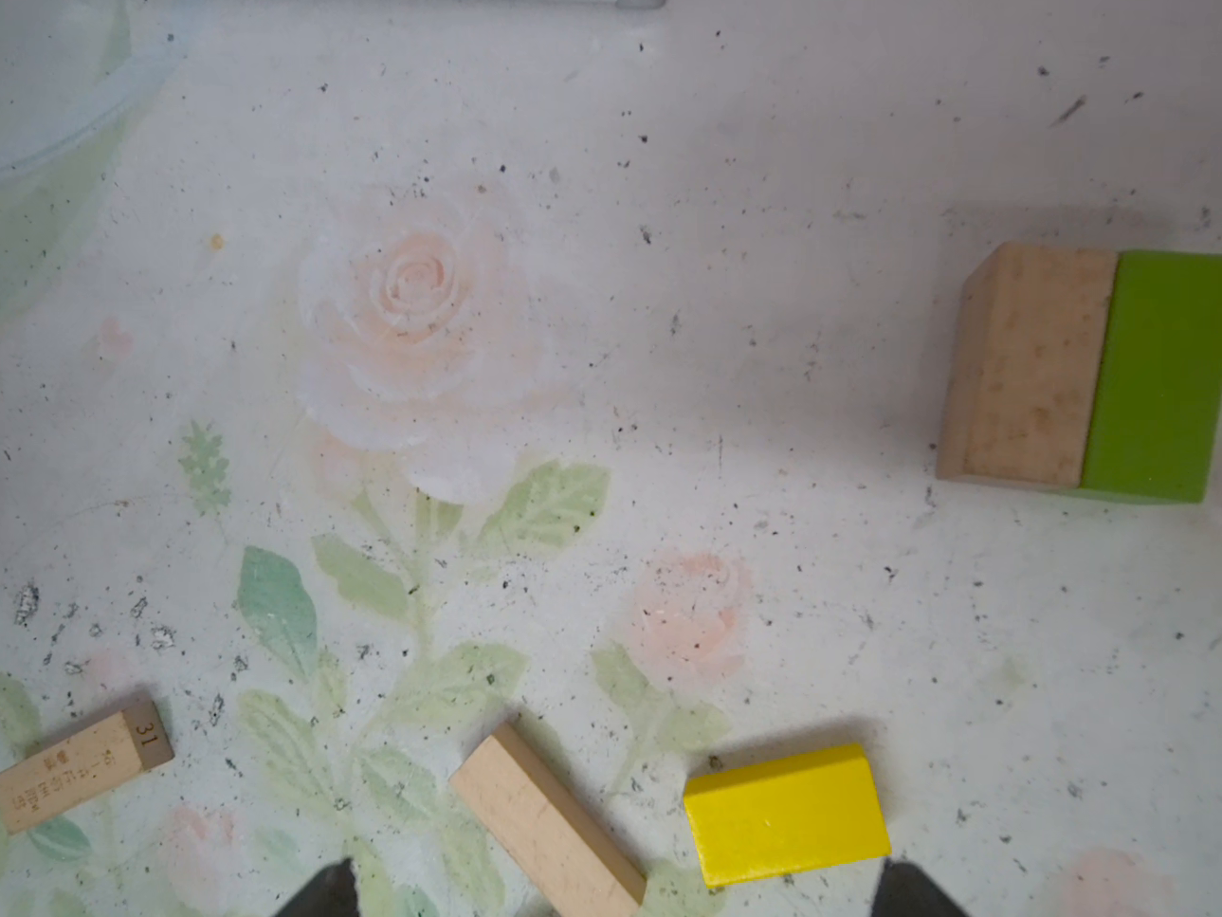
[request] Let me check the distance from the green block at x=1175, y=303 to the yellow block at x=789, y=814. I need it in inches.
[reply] Roughly 6.7 inches.
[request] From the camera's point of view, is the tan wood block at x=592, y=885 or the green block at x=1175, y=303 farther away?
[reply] The tan wood block, I'd say.
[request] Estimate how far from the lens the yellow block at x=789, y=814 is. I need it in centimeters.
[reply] 20.3 centimeters, roughly.
